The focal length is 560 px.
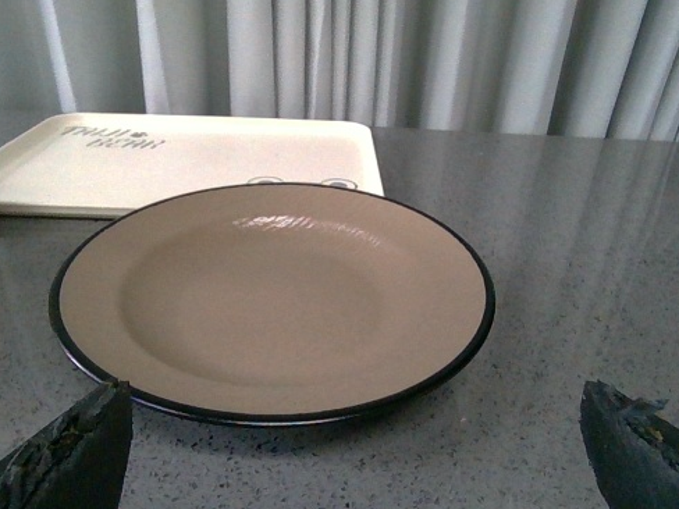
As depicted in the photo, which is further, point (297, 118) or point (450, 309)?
point (297, 118)

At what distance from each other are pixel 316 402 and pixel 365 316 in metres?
0.102

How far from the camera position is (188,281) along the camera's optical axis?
32.5 centimetres

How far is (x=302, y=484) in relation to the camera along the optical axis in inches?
9.02

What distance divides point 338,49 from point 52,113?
39.5cm

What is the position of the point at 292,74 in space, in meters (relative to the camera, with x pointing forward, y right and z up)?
(0.678, -0.057, 0.219)

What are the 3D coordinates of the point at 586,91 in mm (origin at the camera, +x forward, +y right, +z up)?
(706, 302, 201)

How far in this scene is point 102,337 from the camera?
24.4cm

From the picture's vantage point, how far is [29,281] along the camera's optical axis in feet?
1.176

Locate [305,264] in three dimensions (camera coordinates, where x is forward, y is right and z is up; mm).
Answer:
(353, -22, -7)

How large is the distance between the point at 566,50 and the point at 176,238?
560mm

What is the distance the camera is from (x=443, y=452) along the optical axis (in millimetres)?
250

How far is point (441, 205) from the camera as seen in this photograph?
0.506m

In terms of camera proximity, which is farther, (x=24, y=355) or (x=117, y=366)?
(x=24, y=355)

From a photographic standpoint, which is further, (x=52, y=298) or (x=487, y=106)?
(x=487, y=106)

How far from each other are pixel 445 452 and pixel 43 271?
0.290 m

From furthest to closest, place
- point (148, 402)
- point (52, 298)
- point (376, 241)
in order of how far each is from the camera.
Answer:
point (376, 241)
point (52, 298)
point (148, 402)

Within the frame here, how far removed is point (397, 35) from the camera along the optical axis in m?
0.664

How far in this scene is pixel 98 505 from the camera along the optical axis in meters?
0.083

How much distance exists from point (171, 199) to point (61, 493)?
304 mm

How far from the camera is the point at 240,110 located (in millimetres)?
708

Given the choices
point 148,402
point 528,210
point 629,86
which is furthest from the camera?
point 629,86

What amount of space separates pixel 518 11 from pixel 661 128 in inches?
9.00
